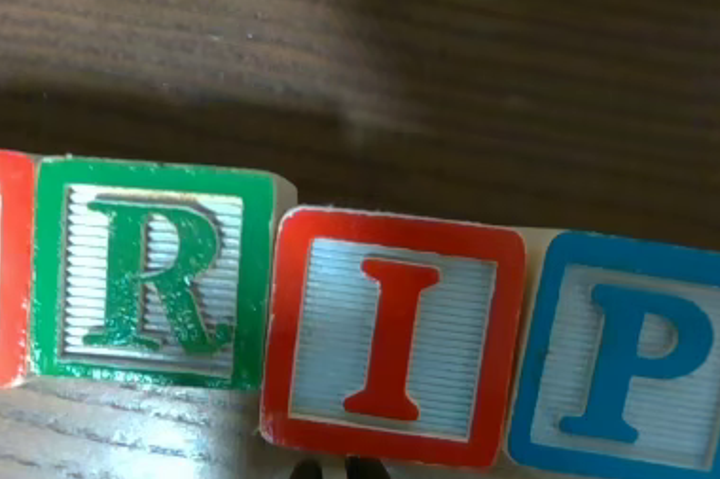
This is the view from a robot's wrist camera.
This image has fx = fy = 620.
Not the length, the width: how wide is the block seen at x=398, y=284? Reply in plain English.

The span of the block seen at x=398, y=284 from edge to edge is 2.9 centimeters.

